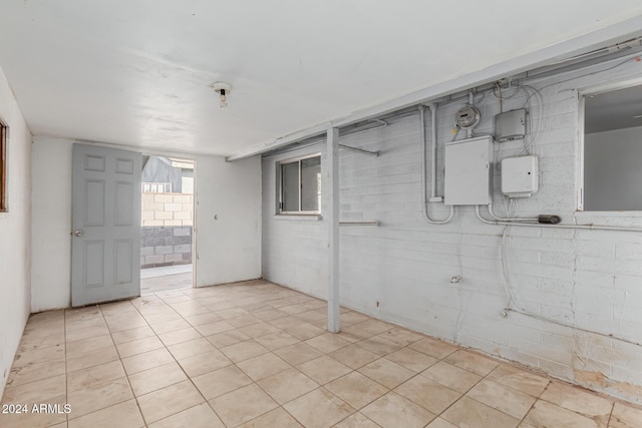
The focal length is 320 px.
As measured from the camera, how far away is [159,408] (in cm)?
214

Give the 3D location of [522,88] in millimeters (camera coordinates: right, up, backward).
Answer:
(1632, 1017, -2592)

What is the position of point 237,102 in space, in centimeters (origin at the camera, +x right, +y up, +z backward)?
(-77, 103, -294)

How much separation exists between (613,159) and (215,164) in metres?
6.38

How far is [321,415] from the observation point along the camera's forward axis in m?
2.07

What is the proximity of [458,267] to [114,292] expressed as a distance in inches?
182

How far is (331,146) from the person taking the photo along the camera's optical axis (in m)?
3.50

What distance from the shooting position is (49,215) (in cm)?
423

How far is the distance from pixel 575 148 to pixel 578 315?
4.03ft

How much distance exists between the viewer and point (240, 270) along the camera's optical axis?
5906 mm

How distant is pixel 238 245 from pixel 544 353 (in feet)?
15.6

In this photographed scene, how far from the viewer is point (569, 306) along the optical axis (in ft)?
7.88

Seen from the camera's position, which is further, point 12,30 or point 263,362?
point 263,362

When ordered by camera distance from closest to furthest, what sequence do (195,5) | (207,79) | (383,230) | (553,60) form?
1. (195,5)
2. (553,60)
3. (207,79)
4. (383,230)

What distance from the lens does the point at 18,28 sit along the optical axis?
5.64ft

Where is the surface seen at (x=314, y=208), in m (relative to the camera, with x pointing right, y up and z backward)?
(-0.10, 0.08, -5.08)

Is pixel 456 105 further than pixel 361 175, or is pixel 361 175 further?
pixel 361 175

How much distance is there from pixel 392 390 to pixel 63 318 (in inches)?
157

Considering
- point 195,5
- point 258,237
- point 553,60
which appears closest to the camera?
point 195,5

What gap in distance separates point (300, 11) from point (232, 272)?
194 inches

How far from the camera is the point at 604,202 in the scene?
16.5 feet

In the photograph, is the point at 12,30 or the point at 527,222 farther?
the point at 527,222

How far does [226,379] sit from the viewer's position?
2.50m
